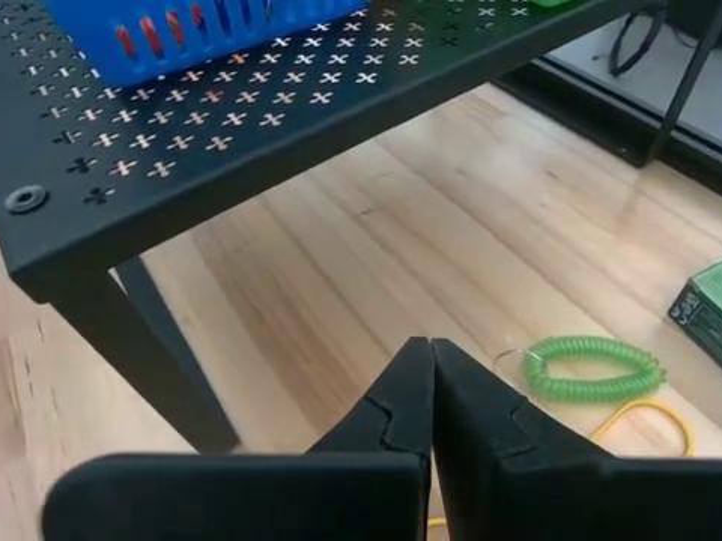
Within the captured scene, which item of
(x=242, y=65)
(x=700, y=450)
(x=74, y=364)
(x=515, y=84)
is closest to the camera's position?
(x=242, y=65)

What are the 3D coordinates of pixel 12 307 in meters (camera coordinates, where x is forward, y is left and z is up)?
(0.284, 0.195, -0.021)

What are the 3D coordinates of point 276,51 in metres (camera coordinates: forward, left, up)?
(0.161, 0.027, 0.072)

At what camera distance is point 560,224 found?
0.933 ft

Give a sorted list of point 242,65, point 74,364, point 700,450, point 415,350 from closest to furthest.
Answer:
point 415,350 → point 242,65 → point 700,450 → point 74,364

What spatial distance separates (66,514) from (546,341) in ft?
0.747

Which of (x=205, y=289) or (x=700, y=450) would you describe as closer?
(x=700, y=450)

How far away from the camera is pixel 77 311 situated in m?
0.126

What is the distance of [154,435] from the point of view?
0.228 metres

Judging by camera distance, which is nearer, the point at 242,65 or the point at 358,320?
the point at 242,65

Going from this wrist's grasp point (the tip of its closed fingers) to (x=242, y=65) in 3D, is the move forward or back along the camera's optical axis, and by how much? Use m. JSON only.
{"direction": "forward", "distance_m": 0.049}

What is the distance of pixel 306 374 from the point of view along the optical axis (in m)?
0.239

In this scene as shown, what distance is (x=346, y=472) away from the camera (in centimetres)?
3.4

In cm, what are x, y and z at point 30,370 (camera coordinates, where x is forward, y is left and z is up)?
(25.6, 16.7, -5.1)

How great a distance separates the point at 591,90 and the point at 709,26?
88 mm

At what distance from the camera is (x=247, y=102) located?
14.3 cm

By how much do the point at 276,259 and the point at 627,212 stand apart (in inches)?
8.38

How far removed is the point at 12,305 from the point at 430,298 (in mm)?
235

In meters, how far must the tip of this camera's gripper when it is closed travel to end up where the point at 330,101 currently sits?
0.079

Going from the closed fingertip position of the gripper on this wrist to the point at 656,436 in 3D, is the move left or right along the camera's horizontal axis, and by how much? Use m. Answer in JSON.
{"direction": "right", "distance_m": 0.112}

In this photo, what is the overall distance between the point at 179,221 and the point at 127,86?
0.197ft

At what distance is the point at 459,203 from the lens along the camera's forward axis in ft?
0.994

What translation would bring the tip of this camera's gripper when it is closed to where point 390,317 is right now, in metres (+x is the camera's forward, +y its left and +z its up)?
(0.147, 0.001, -0.006)

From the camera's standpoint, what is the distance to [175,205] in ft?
0.401

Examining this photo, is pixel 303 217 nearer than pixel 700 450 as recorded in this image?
No

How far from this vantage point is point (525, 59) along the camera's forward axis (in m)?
0.162

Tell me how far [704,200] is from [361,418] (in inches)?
12.19
